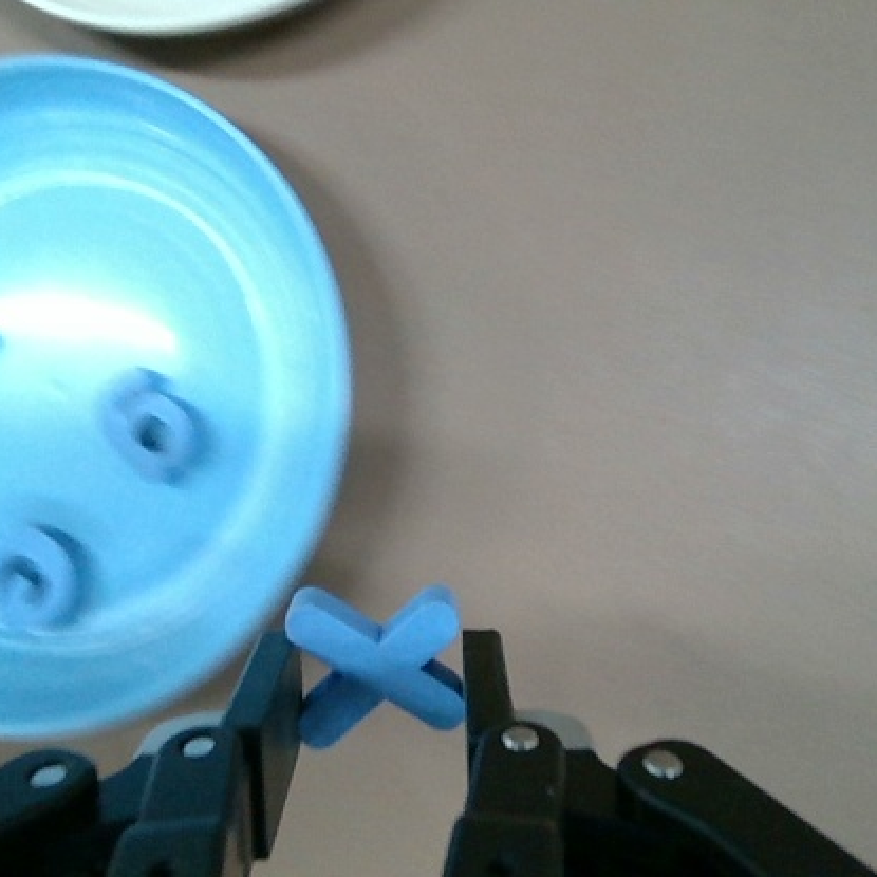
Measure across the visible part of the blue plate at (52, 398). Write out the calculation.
True span ≈ 20.0 cm
Opposite edges: (52, 58), (52, 734)
Span in the image = 734 − 58 = 676 px
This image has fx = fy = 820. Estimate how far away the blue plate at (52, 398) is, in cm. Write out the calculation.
Distance from the camera = focal length × true span ÷ span in the image = 820 × 20.0 ÷ 676 = 24.3 cm
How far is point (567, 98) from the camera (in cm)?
24.7
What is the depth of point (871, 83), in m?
0.24
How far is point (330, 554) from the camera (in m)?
0.25
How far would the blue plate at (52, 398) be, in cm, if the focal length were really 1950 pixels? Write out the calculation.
Distance from the camera = focal length × true span ÷ span in the image = 1950 × 20.0 ÷ 676 = 57.7 cm
